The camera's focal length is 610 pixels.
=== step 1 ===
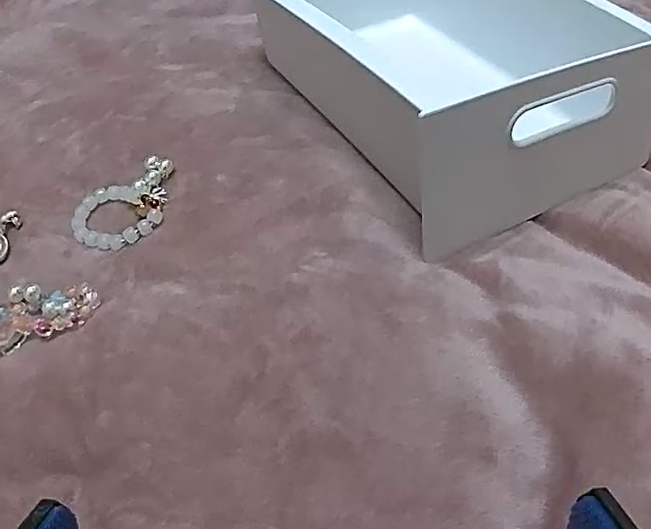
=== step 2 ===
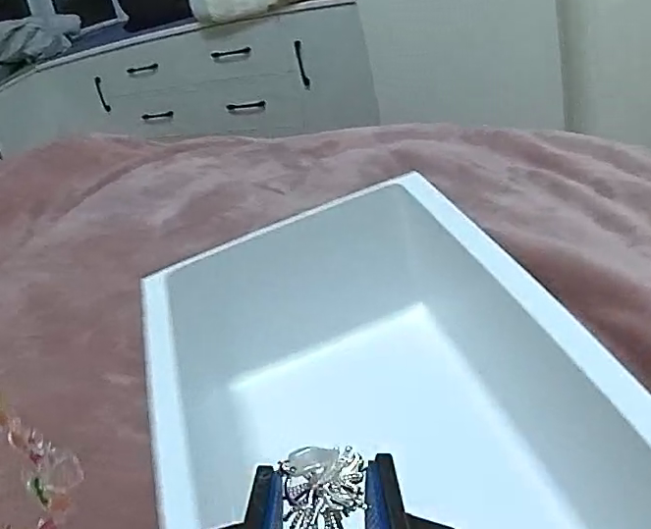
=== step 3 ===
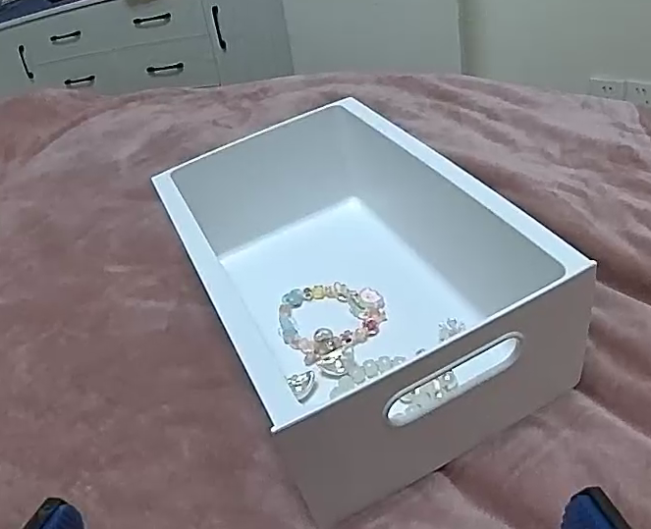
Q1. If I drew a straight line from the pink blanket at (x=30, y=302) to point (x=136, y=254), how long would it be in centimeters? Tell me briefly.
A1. Around 11.1 cm, point to point.

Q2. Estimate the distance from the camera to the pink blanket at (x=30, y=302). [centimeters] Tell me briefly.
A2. Roughly 51.5 cm from the viewpoint.

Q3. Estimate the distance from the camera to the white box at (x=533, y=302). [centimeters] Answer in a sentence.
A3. It's 28.8 cm away.

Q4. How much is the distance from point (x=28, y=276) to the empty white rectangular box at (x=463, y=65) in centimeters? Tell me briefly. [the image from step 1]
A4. About 37.2 cm apart.

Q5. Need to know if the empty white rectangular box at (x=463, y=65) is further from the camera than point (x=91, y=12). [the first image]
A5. no

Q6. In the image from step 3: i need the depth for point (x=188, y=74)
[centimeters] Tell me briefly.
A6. About 177.6 cm.

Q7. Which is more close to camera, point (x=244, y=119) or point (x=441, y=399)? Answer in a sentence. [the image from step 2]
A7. Pretty sure it's point (x=441, y=399).

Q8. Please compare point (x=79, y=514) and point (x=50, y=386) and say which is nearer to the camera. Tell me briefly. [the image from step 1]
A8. Should be point (x=79, y=514).

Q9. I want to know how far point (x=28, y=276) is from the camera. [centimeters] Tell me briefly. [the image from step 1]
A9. Close to 36.0 cm.

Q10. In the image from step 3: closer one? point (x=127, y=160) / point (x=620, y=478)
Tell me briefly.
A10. Point (x=620, y=478), by the look of it.

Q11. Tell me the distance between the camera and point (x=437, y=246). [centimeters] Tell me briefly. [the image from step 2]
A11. About 34.4 cm.

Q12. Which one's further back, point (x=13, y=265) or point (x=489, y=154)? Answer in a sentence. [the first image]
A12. Point (x=13, y=265) is more distant.

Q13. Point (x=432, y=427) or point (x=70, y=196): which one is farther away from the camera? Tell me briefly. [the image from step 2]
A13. Point (x=70, y=196), by depth.

